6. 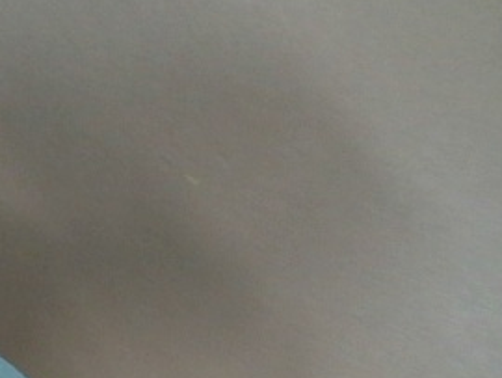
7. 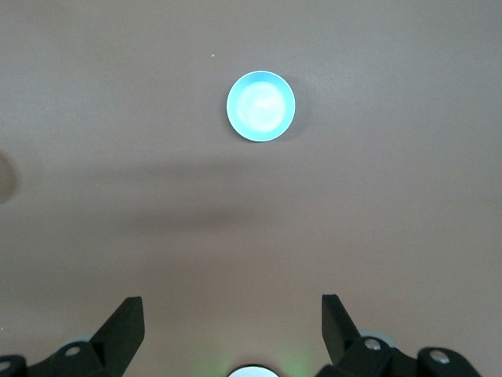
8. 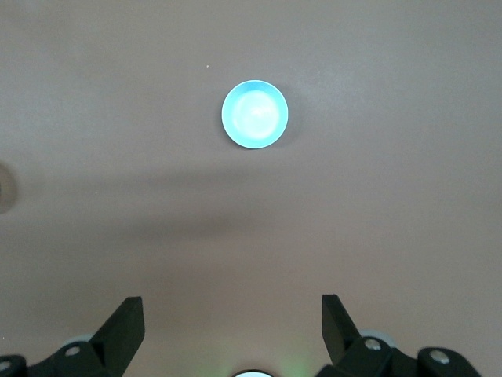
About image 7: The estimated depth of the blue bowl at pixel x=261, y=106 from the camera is 56.2 centimetres.
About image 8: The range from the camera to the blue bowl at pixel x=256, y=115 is 57.9 centimetres.
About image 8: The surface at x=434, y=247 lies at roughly 62.1 centimetres from the camera.
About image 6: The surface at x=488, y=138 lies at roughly 24.0 centimetres from the camera.
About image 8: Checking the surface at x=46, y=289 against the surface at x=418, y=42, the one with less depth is the surface at x=418, y=42.
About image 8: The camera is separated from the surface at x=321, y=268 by 63.9 centimetres.
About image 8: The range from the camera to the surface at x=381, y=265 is 63.3 centimetres.
